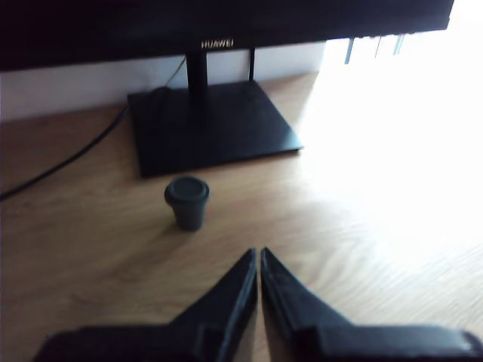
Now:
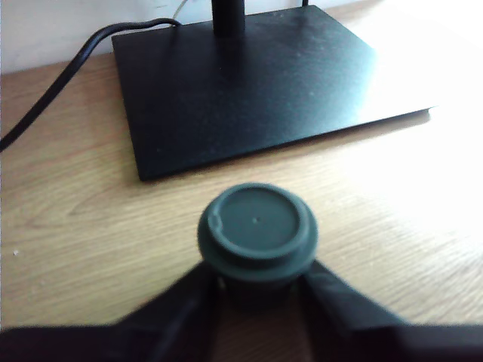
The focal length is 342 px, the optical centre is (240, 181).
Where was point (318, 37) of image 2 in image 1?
[249, 103]
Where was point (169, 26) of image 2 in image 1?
[163, 90]
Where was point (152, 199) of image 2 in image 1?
[147, 185]
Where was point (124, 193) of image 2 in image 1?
[133, 182]
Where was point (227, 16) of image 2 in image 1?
[197, 89]
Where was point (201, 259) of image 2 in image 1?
[168, 210]
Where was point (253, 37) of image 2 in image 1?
[213, 100]
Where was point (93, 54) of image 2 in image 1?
[115, 103]
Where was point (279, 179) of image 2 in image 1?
[211, 179]
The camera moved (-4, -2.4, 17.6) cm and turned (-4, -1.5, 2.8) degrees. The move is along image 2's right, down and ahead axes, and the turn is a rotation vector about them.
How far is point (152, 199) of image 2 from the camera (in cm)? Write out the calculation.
Match in image 1: (147, 185)
Lens distortion: small
With the camera's turn undone = (147, 185) rotated by (4, 1.5, -2.8) degrees = (156, 165)
Parallax in y = 165 - 199 = -34 px
Pixels from centre = 165 - 181 = -16 px
Depth = (focal length * move down - pixels from centre * move ahead) / parallax = (342 * (-2.4) - (-16) * 17.6) / (-34) = (-820.8 - (-281.6)) / (-34) = -539.2 / (-34) = 15.9 cm
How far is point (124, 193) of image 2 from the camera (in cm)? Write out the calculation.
Match in image 1: (133, 182)
Lens distortion: small
With the camera's turn undone = (133, 182) rotated by (4, 1.5, -2.8) degrees = (142, 163)
Parallax in y = 163 - 193 = -30 px
Pixels from centre = 163 - 181 = -18 px
Depth = (focal length * move down - pixels from centre * move ahead) / parallax = (342 * (-2.4) - (-18) * 17.6) / (-30) = (-820.8 - (-316.8)) / (-30) = -504 / (-30) = 16.8 cm
